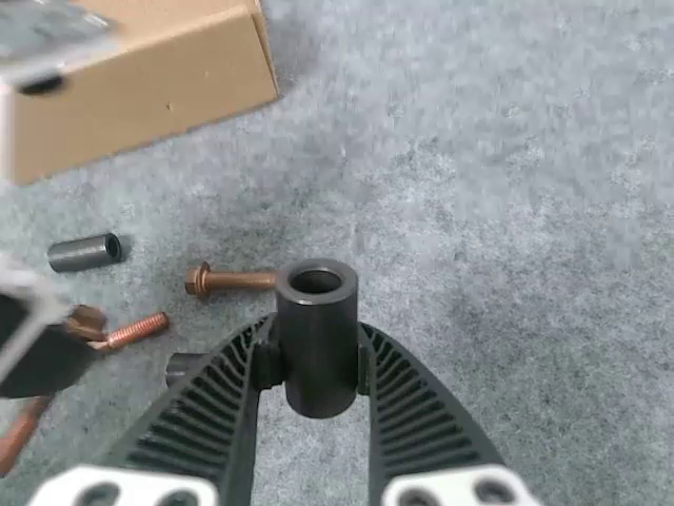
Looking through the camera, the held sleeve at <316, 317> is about 108 millimetres away.
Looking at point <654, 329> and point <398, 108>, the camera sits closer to point <654, 329>.
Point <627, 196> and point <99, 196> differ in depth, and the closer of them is point <627, 196>.
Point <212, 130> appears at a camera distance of 317 millimetres.
